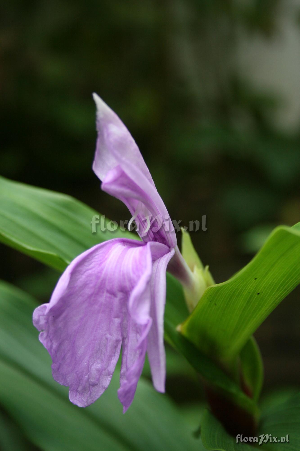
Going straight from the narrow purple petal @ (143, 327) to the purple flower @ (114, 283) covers 17 millimetres.
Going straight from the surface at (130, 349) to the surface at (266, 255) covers 42 millimetres.
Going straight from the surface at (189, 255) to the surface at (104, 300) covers 49 millimetres.
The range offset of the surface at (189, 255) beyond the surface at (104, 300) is 41 millimetres.
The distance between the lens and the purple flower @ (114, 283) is 157 millimetres.
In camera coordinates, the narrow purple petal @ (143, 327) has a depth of 144 millimetres.
